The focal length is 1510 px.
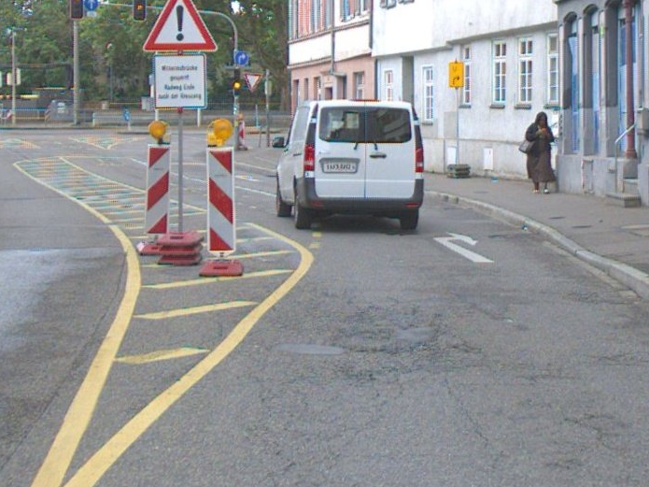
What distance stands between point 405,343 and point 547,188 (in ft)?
66.1

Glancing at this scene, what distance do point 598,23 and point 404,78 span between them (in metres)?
19.7

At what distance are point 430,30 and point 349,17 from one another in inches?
412

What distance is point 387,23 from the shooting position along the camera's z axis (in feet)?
160

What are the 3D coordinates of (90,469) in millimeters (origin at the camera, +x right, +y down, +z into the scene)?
(-1054, 968, 6987)

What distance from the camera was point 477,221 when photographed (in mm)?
25476

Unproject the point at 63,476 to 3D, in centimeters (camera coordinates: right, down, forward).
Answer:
(-116, 98, 690)

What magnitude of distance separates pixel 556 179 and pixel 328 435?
23.8 meters

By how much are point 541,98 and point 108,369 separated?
27.1 meters

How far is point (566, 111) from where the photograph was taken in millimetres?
30549

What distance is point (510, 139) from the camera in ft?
125

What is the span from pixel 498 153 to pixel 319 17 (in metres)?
22.8

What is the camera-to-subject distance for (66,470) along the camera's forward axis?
7.04 meters

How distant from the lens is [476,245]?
66.5 feet

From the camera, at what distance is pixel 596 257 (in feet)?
58.1

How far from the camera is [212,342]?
1110cm

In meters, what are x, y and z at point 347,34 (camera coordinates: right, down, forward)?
(0.83, -7.16, 54.02)

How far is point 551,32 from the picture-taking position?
115ft

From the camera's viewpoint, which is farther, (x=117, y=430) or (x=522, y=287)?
(x=522, y=287)
